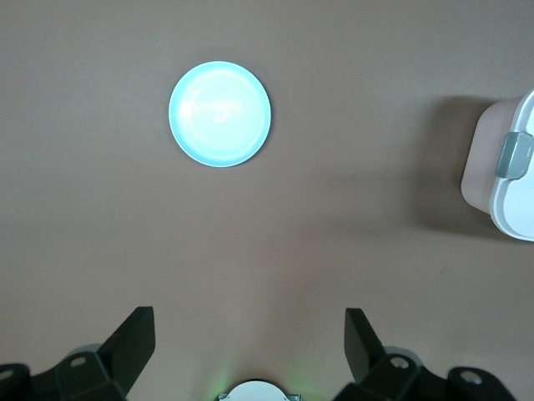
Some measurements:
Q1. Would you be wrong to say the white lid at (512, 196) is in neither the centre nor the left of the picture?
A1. No

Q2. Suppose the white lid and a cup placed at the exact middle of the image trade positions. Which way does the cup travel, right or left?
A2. Right

